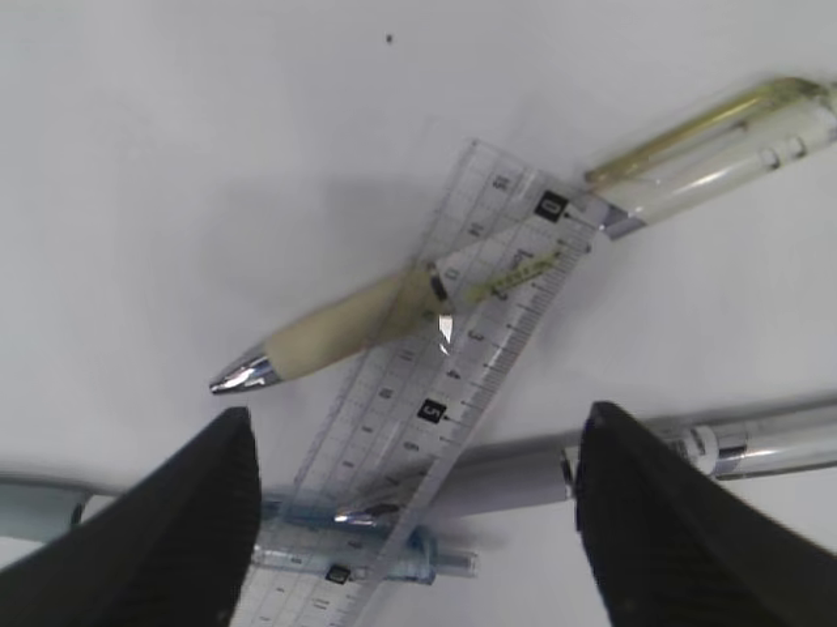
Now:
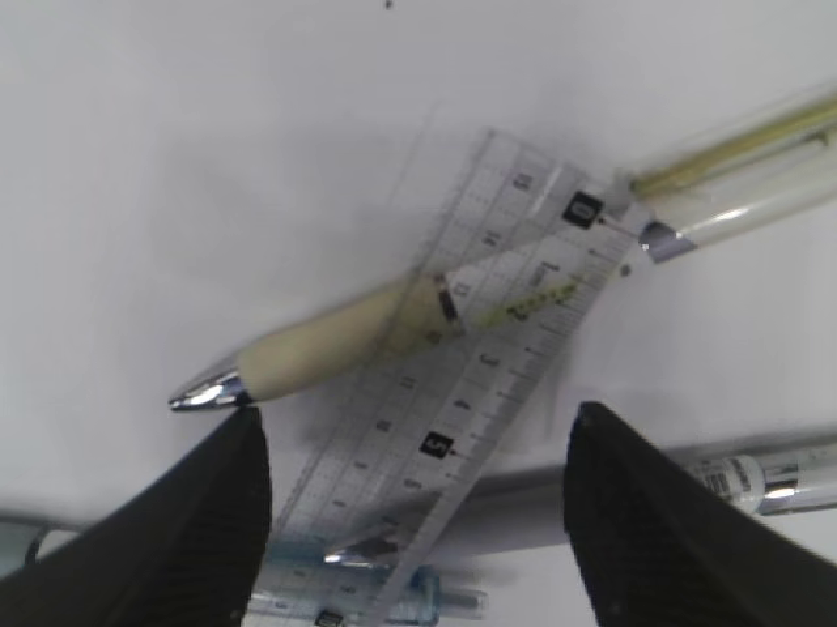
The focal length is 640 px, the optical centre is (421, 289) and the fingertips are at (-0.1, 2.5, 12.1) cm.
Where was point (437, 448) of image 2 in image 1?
[432, 414]
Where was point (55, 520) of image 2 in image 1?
[97, 486]
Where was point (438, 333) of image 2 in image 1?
[433, 312]
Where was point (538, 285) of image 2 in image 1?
[515, 269]
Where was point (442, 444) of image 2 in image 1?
[437, 410]
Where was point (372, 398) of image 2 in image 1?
[376, 369]
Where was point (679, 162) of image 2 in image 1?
[625, 154]
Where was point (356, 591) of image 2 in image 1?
[362, 546]
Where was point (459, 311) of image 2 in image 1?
[449, 293]
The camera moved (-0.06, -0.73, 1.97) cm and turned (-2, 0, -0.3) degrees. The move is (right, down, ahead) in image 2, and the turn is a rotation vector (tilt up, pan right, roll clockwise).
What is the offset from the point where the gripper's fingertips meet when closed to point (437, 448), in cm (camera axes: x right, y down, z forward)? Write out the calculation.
Match in image 1: (432, 414)
Lens distortion: small
Corrected for the turn = (432, 414) rotated by (2, 0, 0.3) degrees = (431, 391)
Disparity in y = 391 - 448 = -57 px
Pixels from centre = 391 - 289 = 102 px
Depth = (focal length · move down - pixels from centre · move ahead) / disparity = (640 · (-0.73) - 102 · 1.97) / (-57) = (-467.2 - 200.94) / (-57) = -668.14 / (-57) = 11.7 cm
Right of the camera = (x - centre x) · depth / focal length = (437 - 421) · 11.7 / 640 = 0.3 cm
Down from the camera = (y - centre y) · depth / focal length = (448 - 289) · 11.7 / 640 = 2.9 cm
From the fingertips = (right, down, depth) - fingertips = (0.3, 2.9, 11.7) - (-0.1, 2.5, 12.1) = (0.4, 0.4, -0.4) cm
Between the fingers? yes
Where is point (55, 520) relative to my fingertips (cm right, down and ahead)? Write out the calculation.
Match in image 1: (97, 486)
Lens distortion: small
Corrected for the turn = (97, 486) rotated by (2, 0, 0.3) degrees = (99, 460)
Disparity in y = 460 - 520 = -60 px
Pixels from centre = 460 - 289 = 171 px
Depth = (focal length · move down - pixels from centre · move ahead) / disparity = (640 · (-0.73) - 171 · 1.97) / (-60) = (-467.2 - 336.87) / (-60) = -804.07 / (-60) = 13.4 cm
Right of the camera = (x - centre x) · depth / focal length = (55 - 421) · 13.4 / 640 = -7.7 cm
Down from the camera = (y - centre y) · depth / focal length = (520 - 289) · 13.4 / 640 = 4.8 cm
From the fingertips = (right, down, depth) - fingertips = (-7.7, 4.8, 13.4) - (-0.1, 2.5, 12.1) = (-7.6, 2.3, 1.3) cm
Between the fingers? no
